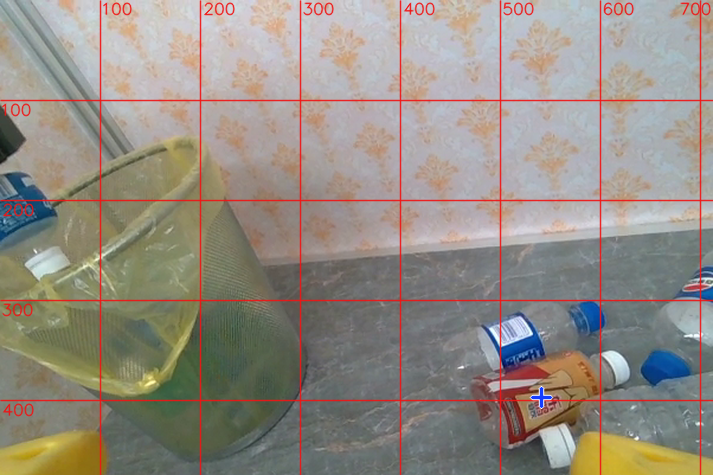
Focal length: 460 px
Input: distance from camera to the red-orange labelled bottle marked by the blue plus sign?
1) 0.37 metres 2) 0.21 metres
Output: 1
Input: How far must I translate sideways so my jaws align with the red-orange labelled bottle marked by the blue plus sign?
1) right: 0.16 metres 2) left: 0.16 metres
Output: 1
